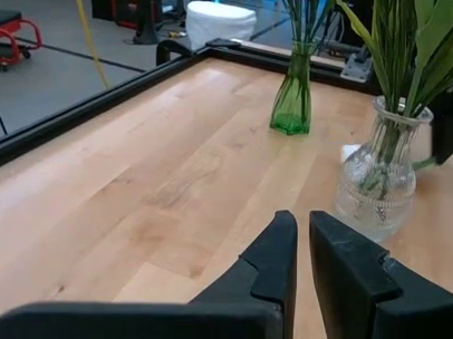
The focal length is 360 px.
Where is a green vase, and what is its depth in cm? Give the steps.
Pixel: (290, 122)
Opposite edges: (290, 134), (294, 42)
Size in pixels = √((294 − 290)² + (134 − 42)²) = 92 px
Real size ≈ 12.7 cm
Distance from the camera = focal length × real size ÷ size in pixels = 360 × 12.7 ÷ 92 = 49.7 cm
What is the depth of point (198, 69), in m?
0.708
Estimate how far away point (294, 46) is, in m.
0.487
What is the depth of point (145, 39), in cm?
371.6
